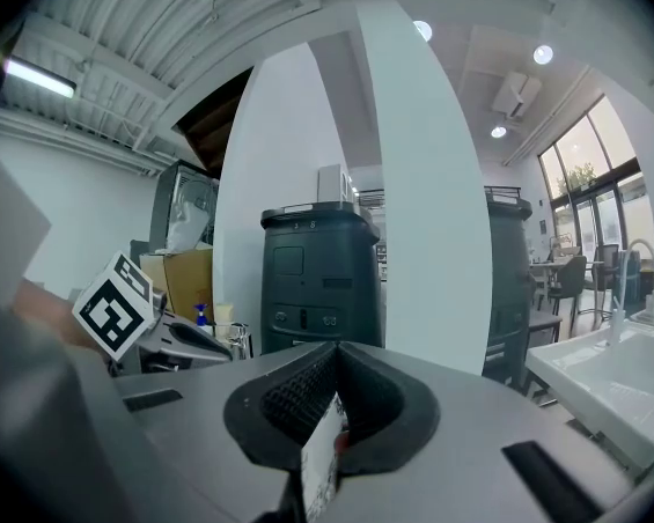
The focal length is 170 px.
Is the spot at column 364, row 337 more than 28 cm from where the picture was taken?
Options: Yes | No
Yes
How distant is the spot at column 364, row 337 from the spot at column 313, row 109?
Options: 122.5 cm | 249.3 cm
249.3 cm
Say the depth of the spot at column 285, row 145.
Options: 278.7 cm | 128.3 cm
128.3 cm
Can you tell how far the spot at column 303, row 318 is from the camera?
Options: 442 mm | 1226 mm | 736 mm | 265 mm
736 mm
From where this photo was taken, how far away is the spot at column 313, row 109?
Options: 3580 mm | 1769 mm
1769 mm
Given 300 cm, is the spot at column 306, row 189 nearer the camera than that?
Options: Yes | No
Yes
